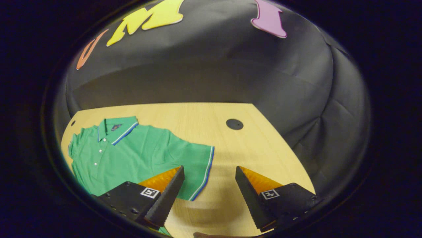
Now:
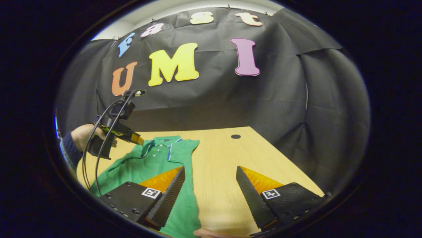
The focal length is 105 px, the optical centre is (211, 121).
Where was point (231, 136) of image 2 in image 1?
[227, 122]
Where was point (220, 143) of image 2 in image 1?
[208, 141]
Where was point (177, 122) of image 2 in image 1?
[137, 94]
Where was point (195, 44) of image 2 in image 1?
out of view
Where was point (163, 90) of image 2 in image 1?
[122, 46]
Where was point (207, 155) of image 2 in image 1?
hidden
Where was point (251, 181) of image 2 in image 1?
on the gripper
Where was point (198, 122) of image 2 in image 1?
[170, 93]
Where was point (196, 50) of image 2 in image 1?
out of view
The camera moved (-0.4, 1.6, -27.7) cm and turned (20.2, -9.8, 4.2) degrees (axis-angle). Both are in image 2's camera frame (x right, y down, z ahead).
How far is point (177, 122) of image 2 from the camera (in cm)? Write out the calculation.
In image 1: (137, 94)
Lens distortion: too large to triangulate
Depth ≈ 65.7 cm
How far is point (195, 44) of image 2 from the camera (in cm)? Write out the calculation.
In image 1: out of view, so can't triangulate
Depth ≈ 49.3 cm
